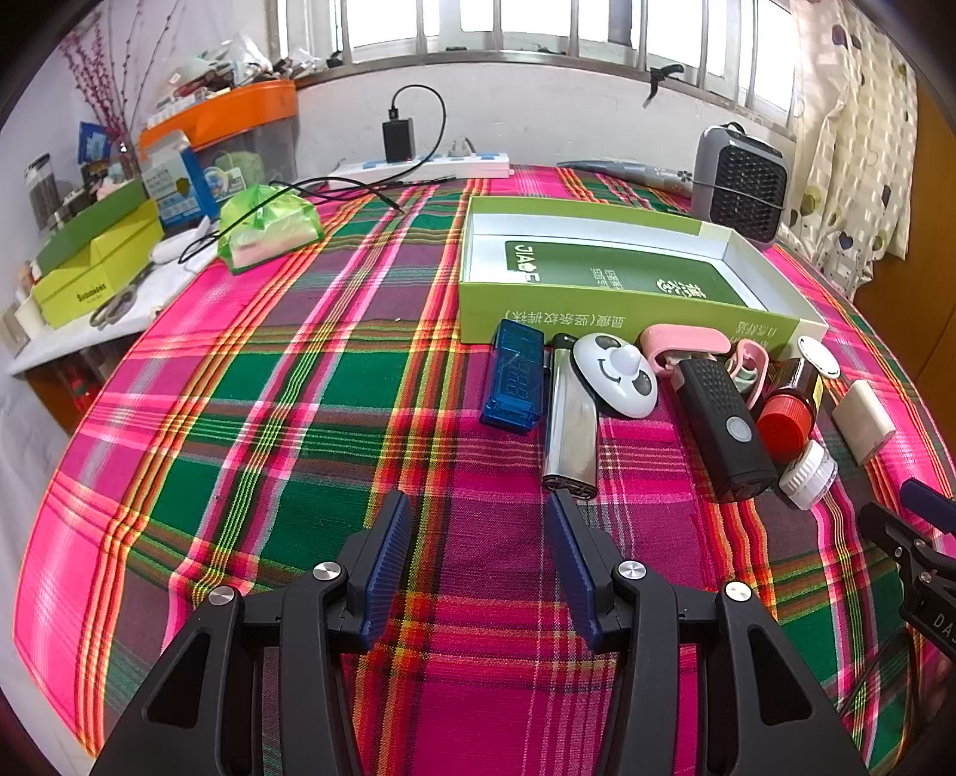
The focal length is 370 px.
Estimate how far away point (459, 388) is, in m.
0.166
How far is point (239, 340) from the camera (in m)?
0.199
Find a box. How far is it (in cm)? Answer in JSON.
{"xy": [549, 265], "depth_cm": 24.2}
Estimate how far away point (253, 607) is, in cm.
6.4
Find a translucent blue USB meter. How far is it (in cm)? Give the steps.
Location: (515, 365)
Opposite edges: (486, 373), (545, 380)
Apparent size = √((545 − 486)² + (380 − 373)²) = 59 px
Actual size ≈ 2.5 cm
Depth = focal length × actual size ÷ apparent size = 370 × 2.5 ÷ 59 = 15.7 cm
